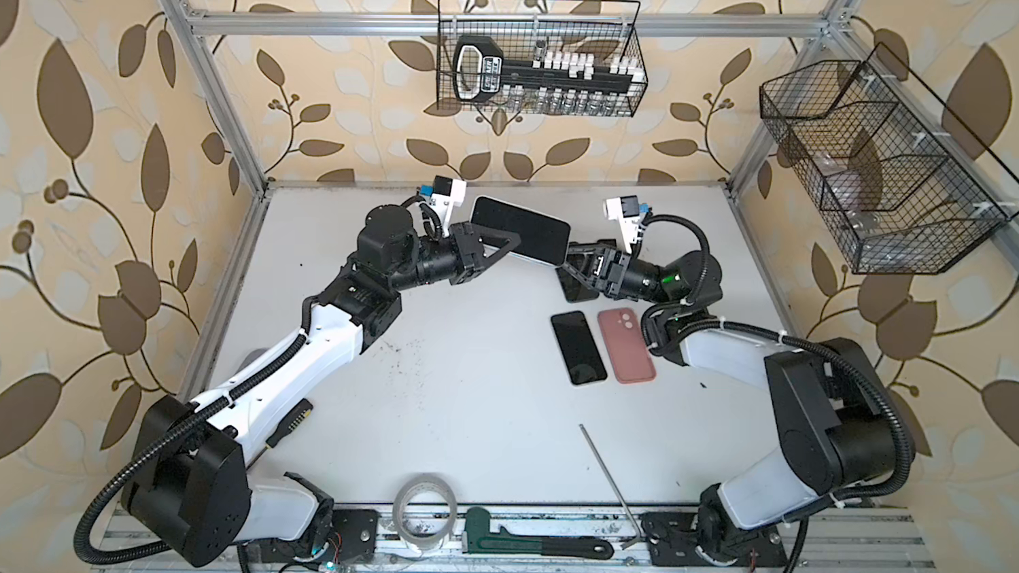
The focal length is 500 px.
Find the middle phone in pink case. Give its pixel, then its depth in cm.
(582, 361), 93.3 cm
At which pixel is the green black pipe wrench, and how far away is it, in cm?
(478, 539), 73.9 cm
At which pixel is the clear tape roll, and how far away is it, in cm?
(425, 542), 73.0 cm
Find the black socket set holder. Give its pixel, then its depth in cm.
(480, 73), 85.1 cm
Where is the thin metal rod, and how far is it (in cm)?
(637, 531), 75.5 cm
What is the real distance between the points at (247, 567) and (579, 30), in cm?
102.6
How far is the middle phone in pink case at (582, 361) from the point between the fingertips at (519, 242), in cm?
34.9
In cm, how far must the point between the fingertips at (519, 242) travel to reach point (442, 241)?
11.4
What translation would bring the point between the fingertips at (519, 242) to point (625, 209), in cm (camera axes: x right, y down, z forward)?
15.7, -4.8, 2.1
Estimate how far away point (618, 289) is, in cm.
69.3
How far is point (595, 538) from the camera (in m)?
0.759
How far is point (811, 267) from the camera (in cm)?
100.6
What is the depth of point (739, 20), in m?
0.920
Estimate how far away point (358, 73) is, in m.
1.030
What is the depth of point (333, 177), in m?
1.248
